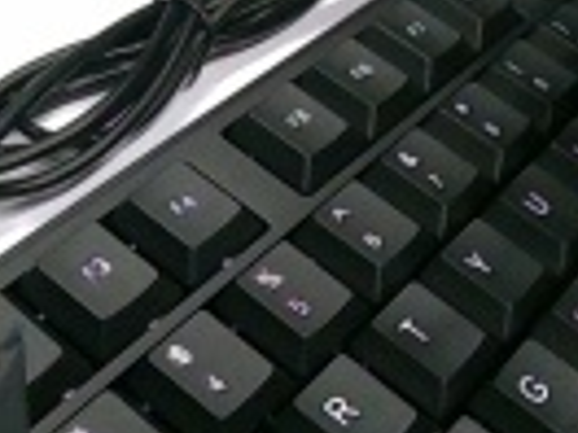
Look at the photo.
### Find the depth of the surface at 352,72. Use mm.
Estimated at 179mm.

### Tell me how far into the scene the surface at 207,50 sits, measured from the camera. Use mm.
It's about 200mm away.

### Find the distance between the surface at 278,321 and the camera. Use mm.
The depth is 139mm.

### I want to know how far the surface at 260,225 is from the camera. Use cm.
Its depth is about 15.5cm.

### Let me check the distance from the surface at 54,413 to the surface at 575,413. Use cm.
Roughly 7.5cm in a straight line.

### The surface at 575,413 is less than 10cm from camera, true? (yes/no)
no

